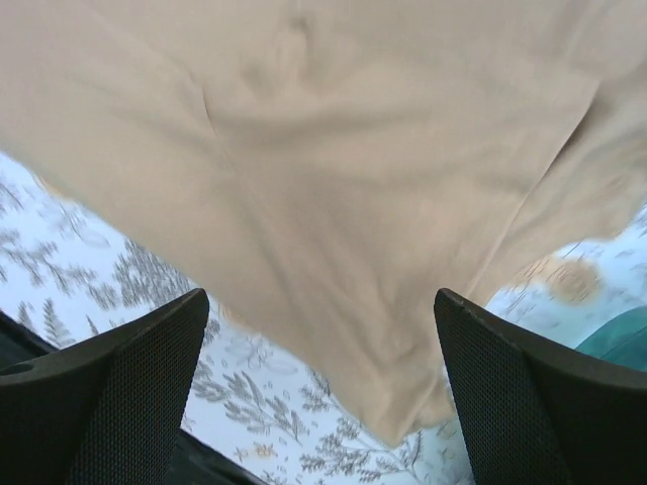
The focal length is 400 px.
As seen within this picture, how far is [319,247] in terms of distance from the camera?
0.821 ft

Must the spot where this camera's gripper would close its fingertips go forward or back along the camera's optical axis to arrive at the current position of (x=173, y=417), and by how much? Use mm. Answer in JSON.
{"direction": "back", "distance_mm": 34}

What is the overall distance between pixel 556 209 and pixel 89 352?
0.813 feet

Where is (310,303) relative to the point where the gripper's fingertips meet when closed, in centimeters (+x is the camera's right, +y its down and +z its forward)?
(-0.7, 1.8, 10.9)

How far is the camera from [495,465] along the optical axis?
0.096m

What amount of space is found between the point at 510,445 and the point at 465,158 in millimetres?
180

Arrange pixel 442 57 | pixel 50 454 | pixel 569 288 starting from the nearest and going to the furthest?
pixel 50 454 < pixel 442 57 < pixel 569 288

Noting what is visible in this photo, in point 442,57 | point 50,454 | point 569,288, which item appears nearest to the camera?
point 50,454

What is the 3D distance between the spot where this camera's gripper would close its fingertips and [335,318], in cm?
11.4

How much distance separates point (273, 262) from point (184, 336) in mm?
132

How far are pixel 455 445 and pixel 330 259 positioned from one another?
15.7 cm

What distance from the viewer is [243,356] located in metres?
0.268

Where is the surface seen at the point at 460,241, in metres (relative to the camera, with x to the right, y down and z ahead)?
(0.084, -0.003, 0.244)

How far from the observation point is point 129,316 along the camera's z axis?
0.268 m

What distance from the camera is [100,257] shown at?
10.26 inches

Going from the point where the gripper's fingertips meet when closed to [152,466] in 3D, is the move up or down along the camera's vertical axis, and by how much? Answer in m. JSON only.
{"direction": "down", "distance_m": 0.038}

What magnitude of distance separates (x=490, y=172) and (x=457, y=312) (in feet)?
0.464

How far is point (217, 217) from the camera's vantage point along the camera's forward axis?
25.0cm

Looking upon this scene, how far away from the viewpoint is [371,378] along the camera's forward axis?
266mm

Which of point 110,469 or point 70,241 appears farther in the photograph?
point 70,241

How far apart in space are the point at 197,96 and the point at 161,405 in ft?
0.619

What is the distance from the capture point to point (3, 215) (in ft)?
0.850

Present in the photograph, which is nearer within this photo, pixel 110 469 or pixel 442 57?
pixel 110 469

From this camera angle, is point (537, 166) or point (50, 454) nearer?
point (50, 454)

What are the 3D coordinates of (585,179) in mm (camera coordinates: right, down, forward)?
(155, -40, 233)

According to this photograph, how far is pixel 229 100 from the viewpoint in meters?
0.236

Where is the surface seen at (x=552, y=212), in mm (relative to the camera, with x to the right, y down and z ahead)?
(138, -21, 238)
